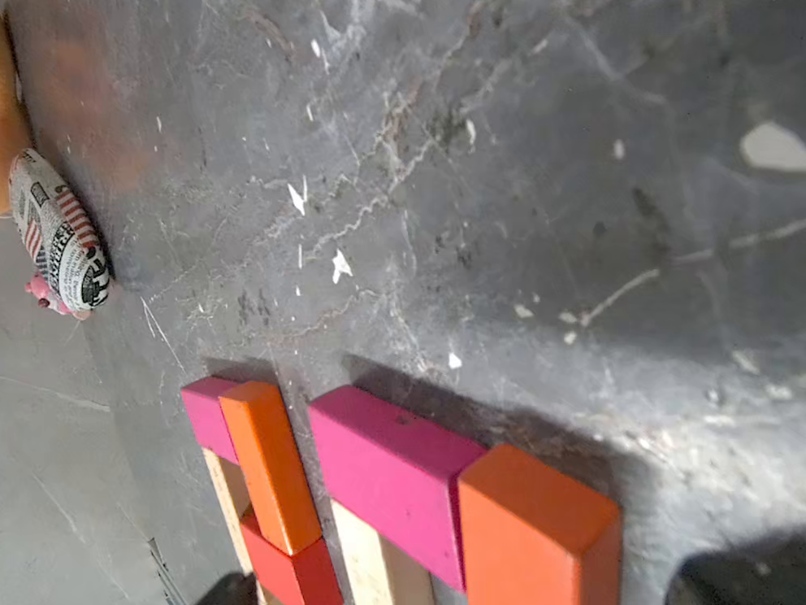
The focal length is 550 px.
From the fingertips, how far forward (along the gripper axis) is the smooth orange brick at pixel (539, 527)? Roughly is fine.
around 1 centimeter
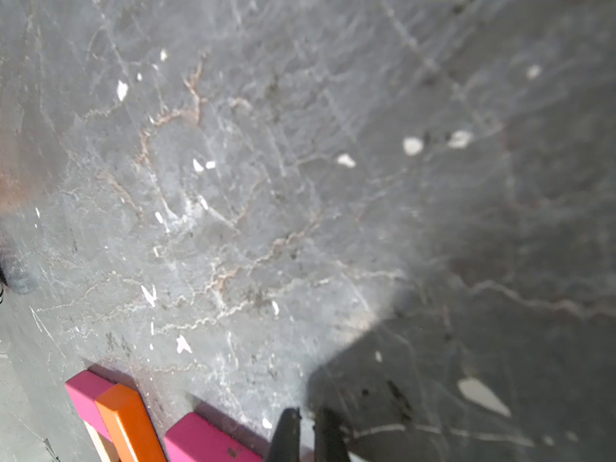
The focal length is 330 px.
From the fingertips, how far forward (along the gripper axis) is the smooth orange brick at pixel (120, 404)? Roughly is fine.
around 6 centimeters
